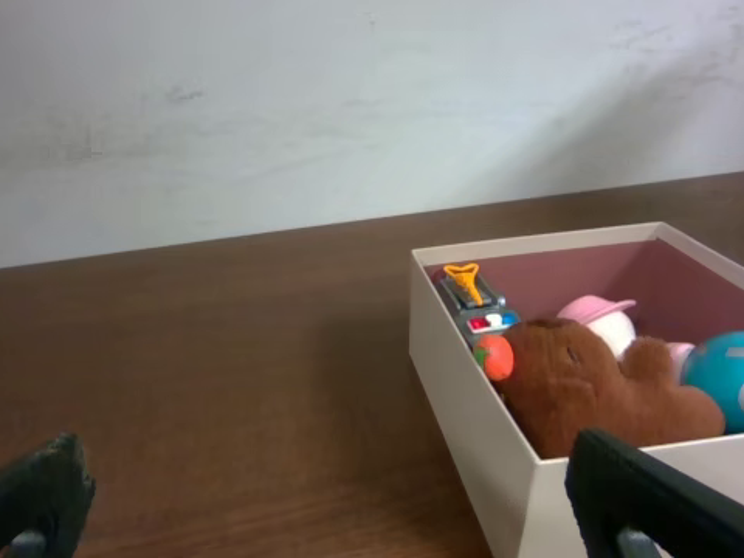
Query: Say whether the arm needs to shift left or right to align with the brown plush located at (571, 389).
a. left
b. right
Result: b.
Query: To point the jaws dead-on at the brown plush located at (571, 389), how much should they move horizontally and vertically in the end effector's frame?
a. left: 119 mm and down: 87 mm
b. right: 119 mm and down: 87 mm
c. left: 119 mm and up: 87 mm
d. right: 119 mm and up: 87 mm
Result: b.
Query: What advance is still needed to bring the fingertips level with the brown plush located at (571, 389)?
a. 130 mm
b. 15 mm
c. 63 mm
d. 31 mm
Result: a.
